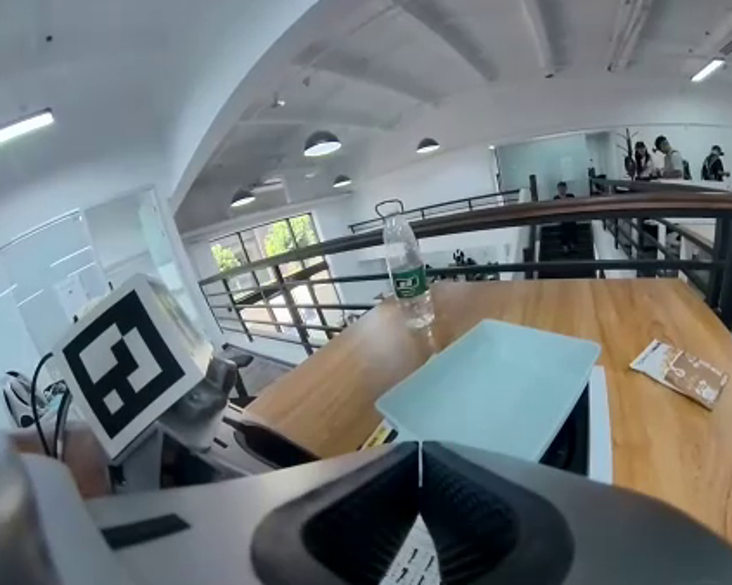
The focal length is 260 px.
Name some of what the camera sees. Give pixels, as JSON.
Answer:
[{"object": "booklet", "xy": [684, 369]}, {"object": "pan", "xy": [494, 379]}]

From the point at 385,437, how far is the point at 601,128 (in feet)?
21.690

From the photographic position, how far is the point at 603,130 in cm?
346.8

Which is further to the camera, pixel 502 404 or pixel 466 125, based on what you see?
pixel 466 125

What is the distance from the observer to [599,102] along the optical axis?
3265mm

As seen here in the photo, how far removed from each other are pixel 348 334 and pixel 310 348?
4.922ft

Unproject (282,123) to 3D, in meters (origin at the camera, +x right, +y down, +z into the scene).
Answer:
(-1.606, -3.032, 4.390)

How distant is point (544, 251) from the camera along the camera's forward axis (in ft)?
14.811

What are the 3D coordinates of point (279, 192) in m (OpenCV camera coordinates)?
(-2.010, -2.245, 5.856)

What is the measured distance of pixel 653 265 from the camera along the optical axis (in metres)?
0.528

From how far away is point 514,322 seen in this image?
21.18 inches

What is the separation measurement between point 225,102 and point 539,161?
5.785 m

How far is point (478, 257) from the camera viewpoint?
15.842ft

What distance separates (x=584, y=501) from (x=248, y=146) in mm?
6165

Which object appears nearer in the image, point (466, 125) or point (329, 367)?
point (329, 367)

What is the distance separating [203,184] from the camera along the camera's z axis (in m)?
5.028

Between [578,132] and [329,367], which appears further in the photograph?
[578,132]

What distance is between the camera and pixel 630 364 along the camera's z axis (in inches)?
10.98
